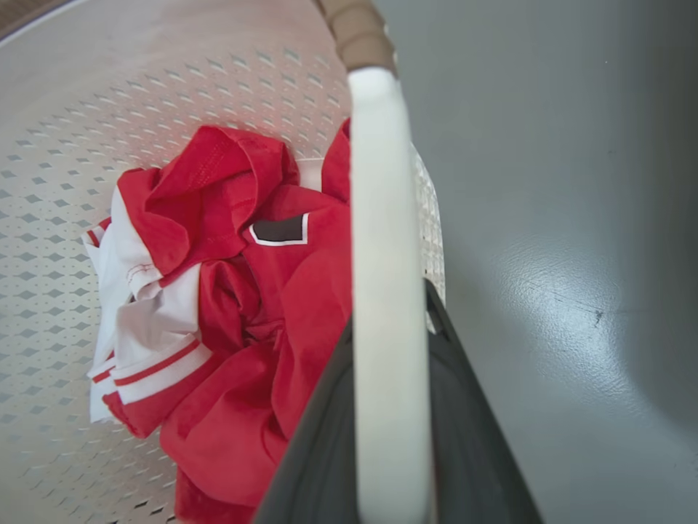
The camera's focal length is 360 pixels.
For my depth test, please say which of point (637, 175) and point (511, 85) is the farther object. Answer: point (511, 85)
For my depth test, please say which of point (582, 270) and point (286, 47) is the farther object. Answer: point (582, 270)
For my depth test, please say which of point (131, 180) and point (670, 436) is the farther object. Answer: point (131, 180)
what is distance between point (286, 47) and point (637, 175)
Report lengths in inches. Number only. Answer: 6.7
